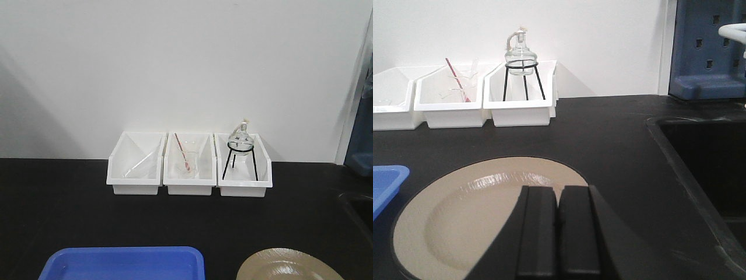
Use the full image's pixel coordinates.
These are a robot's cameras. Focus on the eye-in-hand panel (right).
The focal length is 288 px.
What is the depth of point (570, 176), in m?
0.38
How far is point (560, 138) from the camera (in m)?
0.61
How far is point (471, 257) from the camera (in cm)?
29.7
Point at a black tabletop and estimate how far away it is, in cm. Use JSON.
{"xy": [617, 134], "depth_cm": 61.1}
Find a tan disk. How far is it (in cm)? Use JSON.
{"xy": [460, 222], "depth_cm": 34.6}
